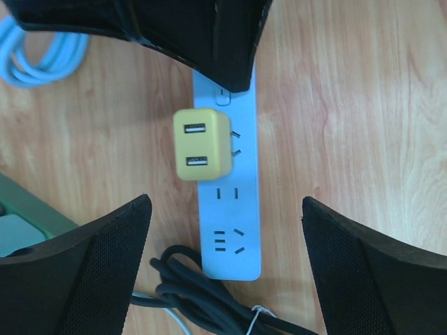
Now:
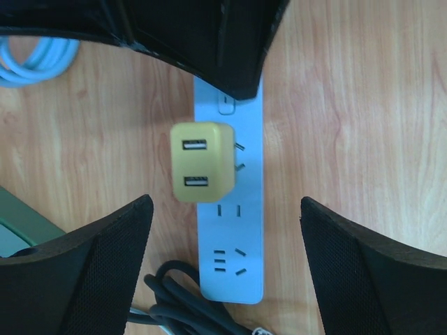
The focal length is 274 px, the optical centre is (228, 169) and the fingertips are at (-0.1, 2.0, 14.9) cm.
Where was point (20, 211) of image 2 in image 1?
[33, 203]
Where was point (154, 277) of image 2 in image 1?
[159, 260]
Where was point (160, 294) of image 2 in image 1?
[165, 274]
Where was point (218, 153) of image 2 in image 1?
[216, 136]
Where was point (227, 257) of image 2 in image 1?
[226, 237]
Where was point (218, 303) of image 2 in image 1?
[219, 282]
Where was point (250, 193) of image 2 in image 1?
[246, 177]
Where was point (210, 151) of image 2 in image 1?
[209, 133]
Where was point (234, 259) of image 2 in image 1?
[233, 238]
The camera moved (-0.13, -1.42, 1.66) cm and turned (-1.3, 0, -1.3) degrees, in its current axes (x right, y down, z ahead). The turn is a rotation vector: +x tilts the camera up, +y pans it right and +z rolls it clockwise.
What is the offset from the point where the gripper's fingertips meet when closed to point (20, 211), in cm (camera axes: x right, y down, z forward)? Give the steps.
Match in image 1: (33, 203)
Lens distortion: small
With the camera's turn undone = (33, 203) rotated by (1.3, 0, 1.3) degrees = (33, 192)
Parallax in y = 192 - 211 = -19 px
Pixels from centre = 192 - 169 = 23 px
Depth = (focal length × move down - pixels from centre × move ahead) / parallax = (274 × (-1.42) - 23 × 1.66) / (-19) = (-389.08 - 38.18) / (-19) = -427.26 / (-19) = 22.5 cm
Right of the camera ≈ -17.3 cm
Down from the camera ≈ 3.5 cm
From the fingertips = (right, down, depth) - fingertips = (-17.3, 3.5, 22.5) - (-0.1, 2.0, 14.9) = (-17.2, 1.5, 7.6) cm
Would closing now pinch that exact spot? no
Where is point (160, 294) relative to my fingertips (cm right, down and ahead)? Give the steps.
Match in image 1: (165, 274)
Lens distortion: small
With the camera's turn undone = (165, 274) rotated by (1.3, 0, 1.3) degrees = (163, 265)
Parallax in y = 265 - 294 = -29 px
Pixels from centre = 265 - 169 = 96 px
Depth = (focal length × move down - pixels from centre × move ahead) / parallax = (274 × (-1.42) - 96 × 1.66) / (-29) = (-389.08 - 159.36) / (-29) = -548.44 / (-29) = 18.9 cm
Right of the camera ≈ -4.7 cm
Down from the camera ≈ 8.8 cm
From the fingertips = (right, down, depth) - fingertips = (-4.7, 8.8, 18.9) - (-0.1, 2.0, 14.9) = (-4.6, 6.8, 4.0) cm
Would closing now pinch that exact spot? no
